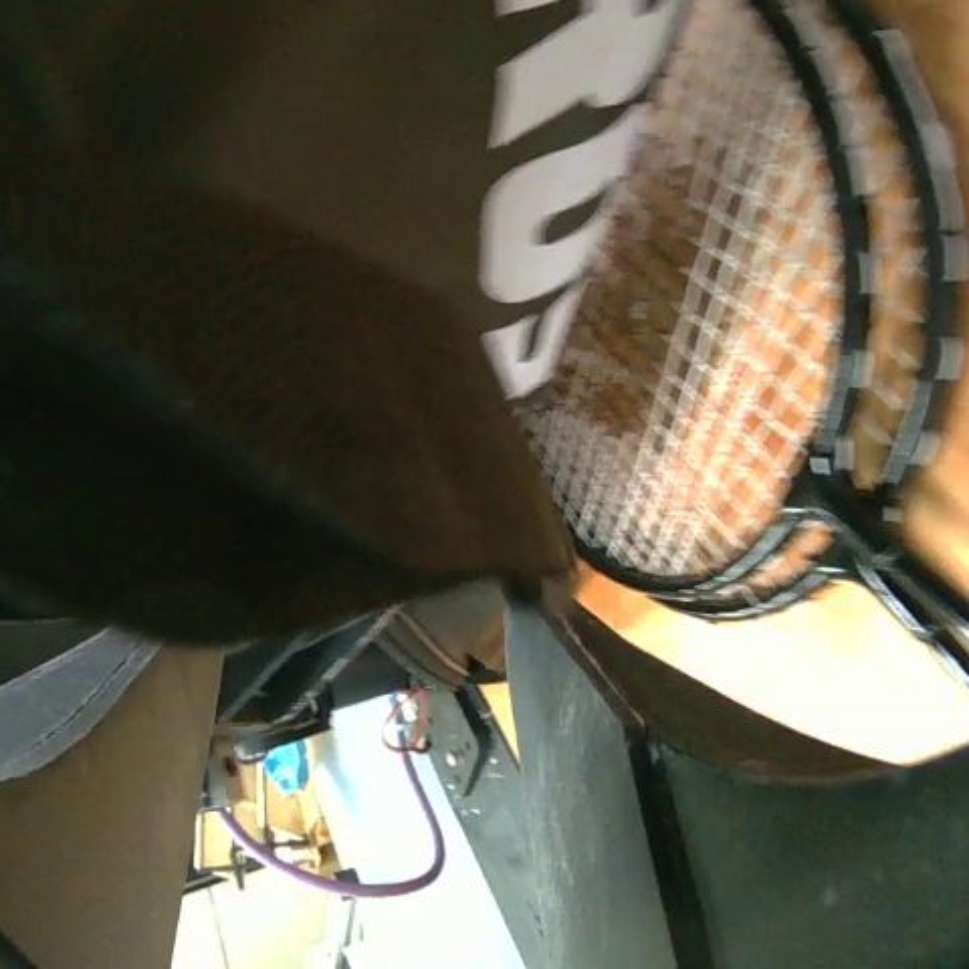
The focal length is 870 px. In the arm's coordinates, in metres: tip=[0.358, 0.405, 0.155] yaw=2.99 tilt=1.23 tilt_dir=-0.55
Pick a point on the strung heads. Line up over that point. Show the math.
Strung heads: at (727, 344)
Spot straight below the gripper: (903, 451)
Error right in the image ~ -0.060 m
Error up in the image ~ 0.005 m
Image right, in the arm's axes = (cos(yaw), sin(yaw)) = (cos(2.99), sin(2.99)) = (-0.989, 0.151)
Image up, in the arm's axes = (-sin(yaw), cos(yaw)) = (-0.151, -0.989)
Move = error right * image right + error up * image up = -0.060 * (-0.989, 0.151) + 0.005 * (-0.151, -0.989) = (0.059, -0.014) m
Goal = tip + move = (0.358, 0.405) + (0.059, -0.014) = (0.417, 0.391) m
Length of the move = sqrt(0.059**2 + (-0.014)**2) = 0.061 m
Lined up already (within 0.02 m)? 0.061 >= 0.02, so no
